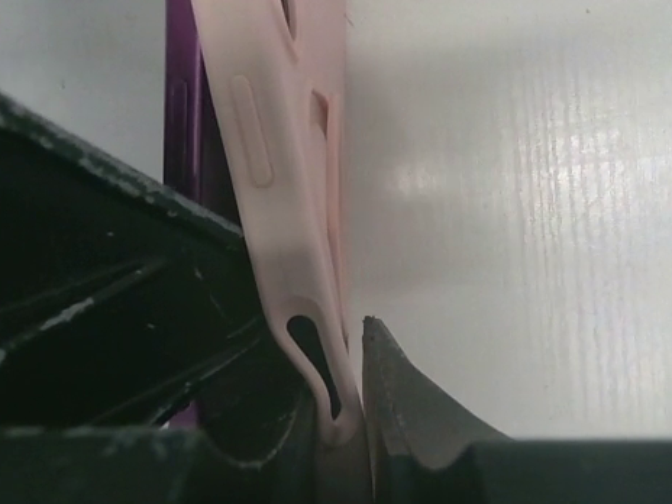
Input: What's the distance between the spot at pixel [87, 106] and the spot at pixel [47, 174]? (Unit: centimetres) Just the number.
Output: 11.7
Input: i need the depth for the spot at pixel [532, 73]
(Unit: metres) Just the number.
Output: 0.150
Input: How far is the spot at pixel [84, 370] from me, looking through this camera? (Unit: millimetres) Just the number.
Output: 87
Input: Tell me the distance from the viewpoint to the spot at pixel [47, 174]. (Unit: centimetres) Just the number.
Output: 7.2
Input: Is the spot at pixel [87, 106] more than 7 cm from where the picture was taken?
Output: Yes
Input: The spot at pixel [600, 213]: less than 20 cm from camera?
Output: Yes
